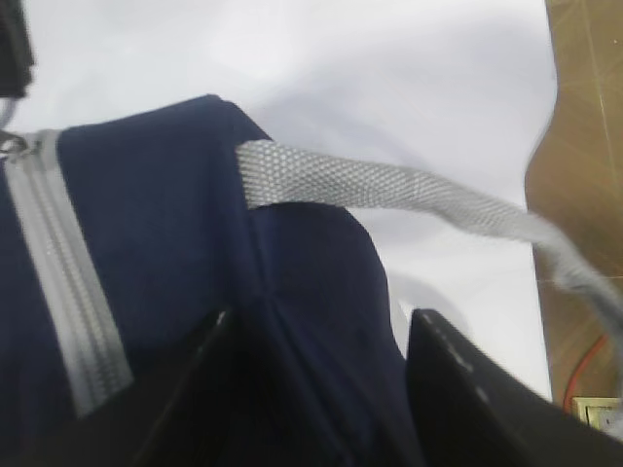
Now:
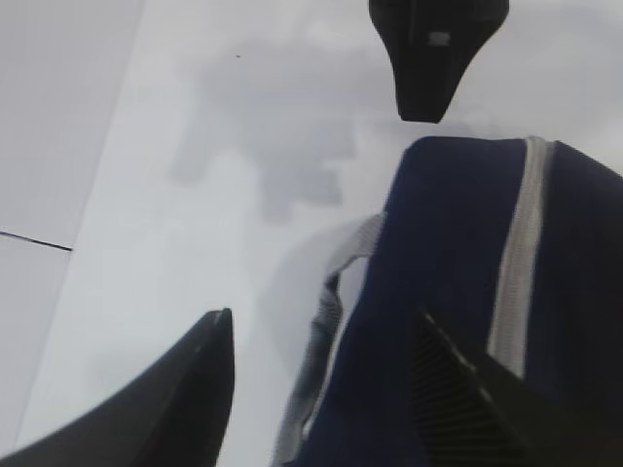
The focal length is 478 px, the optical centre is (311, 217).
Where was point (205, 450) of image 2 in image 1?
on the gripper
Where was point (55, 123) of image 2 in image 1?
out of view
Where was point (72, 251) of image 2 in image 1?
out of view
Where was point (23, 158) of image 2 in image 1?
out of view
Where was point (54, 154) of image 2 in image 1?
out of view
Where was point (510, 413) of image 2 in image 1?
on the gripper
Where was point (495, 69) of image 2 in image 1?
[298, 126]
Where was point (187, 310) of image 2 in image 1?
out of view
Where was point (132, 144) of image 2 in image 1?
out of view
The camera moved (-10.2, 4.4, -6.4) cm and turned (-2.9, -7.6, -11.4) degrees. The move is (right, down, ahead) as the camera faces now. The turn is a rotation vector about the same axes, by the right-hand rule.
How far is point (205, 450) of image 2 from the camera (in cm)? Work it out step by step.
Same point in image 1: it moves with the camera, so can't triangulate
Depth by eye ≈ 9.6 cm
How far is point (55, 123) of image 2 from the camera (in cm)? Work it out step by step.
Same point in image 1: out of view, so can't triangulate
Depth by eye ≈ 52.4 cm
